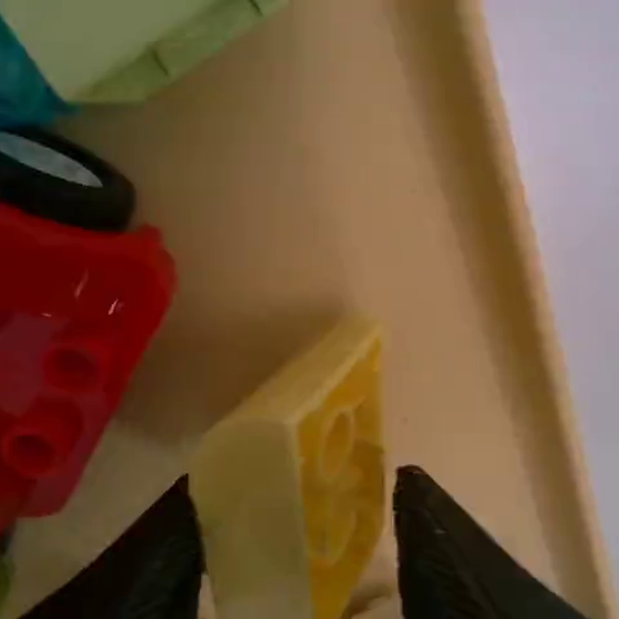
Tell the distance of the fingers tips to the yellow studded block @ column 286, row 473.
3 cm.

